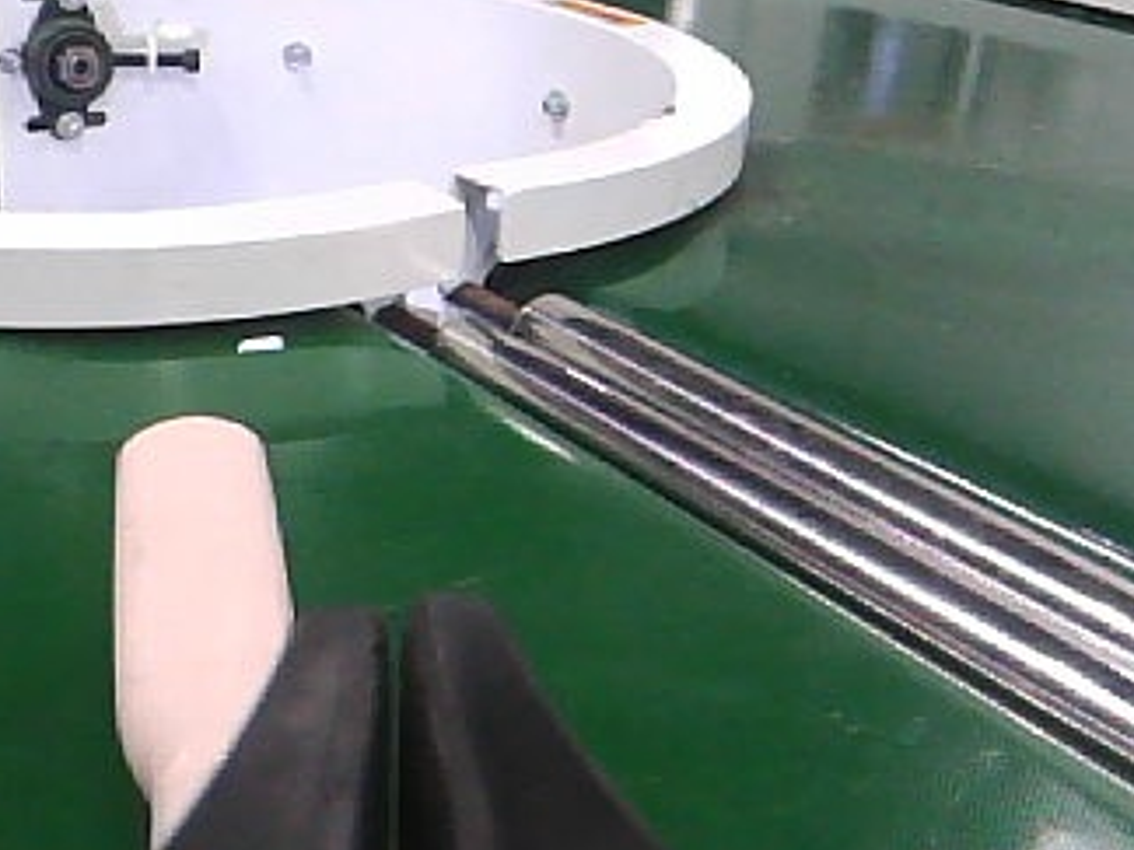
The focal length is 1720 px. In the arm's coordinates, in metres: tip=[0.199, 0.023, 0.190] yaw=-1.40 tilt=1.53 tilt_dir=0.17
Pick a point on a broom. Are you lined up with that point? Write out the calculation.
Broom: at (201, 568)
Going straight down, the gripper lands at: (390, 728)
Error right in the image ≈ -0.030 m
Error up in the image ≈ 0.224 m
Image right, in the arm's axes = (cos(yaw), sin(yaw)) = (cos(-1.40), sin(-1.40)) = (0.170, -0.985)
Image up, in the arm's axes = (-sin(yaw), cos(yaw)) = (0.985, 0.170)
Move = error right * image right + error up * image up = -0.030 * (0.170, -0.985) + 0.224 * (0.985, 0.170) = (0.216, 0.068) m
New position = tip + move = (0.199, 0.023) + (0.216, 0.068) = (0.415, 0.091) m
Length of the move = sqrt(0.216^2 + 0.068^2) = 0.226 m
Lined up (within 0.02 m)? 0.226 >= 0.02, so no
